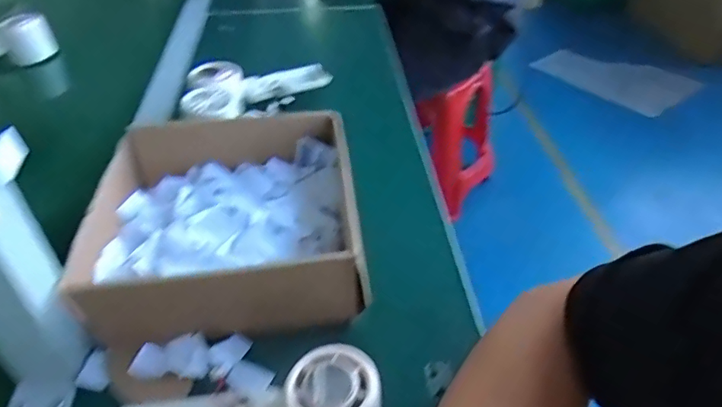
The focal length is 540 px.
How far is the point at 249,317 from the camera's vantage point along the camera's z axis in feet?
1.34

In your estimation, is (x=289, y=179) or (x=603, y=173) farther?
(x=603, y=173)

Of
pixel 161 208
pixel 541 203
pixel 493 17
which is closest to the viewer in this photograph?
pixel 161 208

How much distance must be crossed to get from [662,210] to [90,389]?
1.83 metres

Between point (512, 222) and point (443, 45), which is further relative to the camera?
point (512, 222)

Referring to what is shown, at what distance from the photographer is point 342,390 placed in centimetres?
31.9

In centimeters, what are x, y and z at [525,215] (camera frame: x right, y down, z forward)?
(50.2, 3.6, 165.0)

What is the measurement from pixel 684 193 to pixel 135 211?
5.777ft

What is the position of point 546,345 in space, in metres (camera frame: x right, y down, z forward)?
(0.111, 0.085, 0.322)

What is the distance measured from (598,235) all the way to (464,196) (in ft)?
1.38

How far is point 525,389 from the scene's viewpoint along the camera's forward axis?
1.029 feet

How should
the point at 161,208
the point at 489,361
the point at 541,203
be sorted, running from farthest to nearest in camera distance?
the point at 541,203, the point at 161,208, the point at 489,361

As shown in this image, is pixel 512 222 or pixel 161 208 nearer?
pixel 161 208

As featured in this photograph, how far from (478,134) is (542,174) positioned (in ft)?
0.81

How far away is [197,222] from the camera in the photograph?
18.06 inches

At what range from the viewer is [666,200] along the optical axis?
175.7cm

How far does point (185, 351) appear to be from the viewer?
1.287 feet

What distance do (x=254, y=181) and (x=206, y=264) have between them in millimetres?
124

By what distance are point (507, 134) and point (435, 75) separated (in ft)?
1.80

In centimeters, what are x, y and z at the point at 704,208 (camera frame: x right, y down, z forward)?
(110.0, 1.6, 172.8)

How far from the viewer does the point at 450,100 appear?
4.657 ft

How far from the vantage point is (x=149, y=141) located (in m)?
0.51

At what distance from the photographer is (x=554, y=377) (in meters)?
0.31
